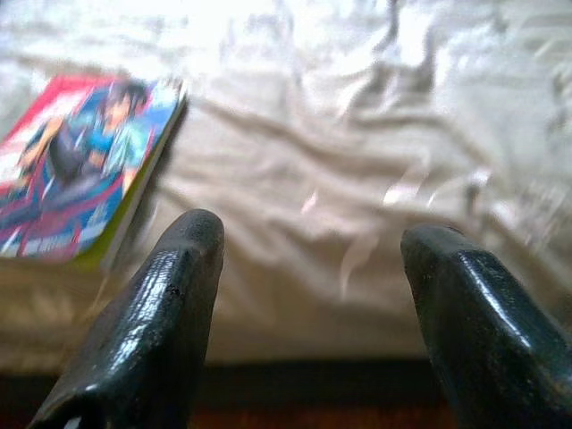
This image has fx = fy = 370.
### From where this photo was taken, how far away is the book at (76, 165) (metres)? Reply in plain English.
I'd estimate 0.307 m.

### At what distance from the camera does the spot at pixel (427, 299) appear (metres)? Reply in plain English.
About 0.086 m.

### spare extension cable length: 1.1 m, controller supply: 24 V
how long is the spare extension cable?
The spare extension cable is 1.1 m long.

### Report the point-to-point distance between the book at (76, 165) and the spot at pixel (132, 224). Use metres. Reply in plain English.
0.077 m

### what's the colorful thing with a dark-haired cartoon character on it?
It's a book with an illustrated cover, possibly a comic or manga.

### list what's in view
A book with an illustrated cover, a wrinkled shiny beige sheet, and two dark gripper fingers.

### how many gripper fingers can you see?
Two

